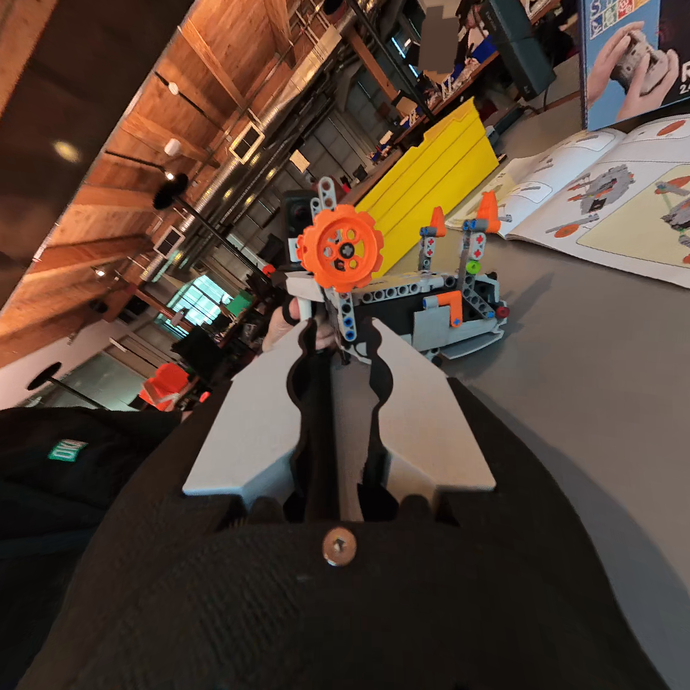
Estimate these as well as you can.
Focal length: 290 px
Input: What is the true 3D distance from pixel (666, 47) to pixel (620, 357)?
Output: approx. 23.4 centimeters
Input: How far into the scene is the model at (440, 325), counting from the camera?
Output: approx. 18.3 centimeters
Input: what is distance between the model at (440, 325) and pixel (33, 86)
Output: approx. 371.4 centimeters
